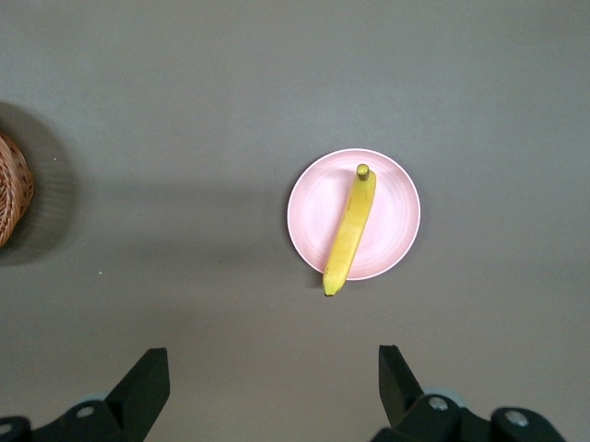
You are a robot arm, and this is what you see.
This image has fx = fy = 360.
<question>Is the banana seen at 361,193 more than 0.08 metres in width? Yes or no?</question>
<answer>no</answer>
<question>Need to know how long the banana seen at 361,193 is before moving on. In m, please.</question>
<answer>about 0.191 metres</answer>
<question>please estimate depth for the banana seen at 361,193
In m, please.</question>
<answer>about 0.509 metres</answer>
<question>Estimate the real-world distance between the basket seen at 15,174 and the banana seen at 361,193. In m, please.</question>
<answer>about 0.471 metres</answer>
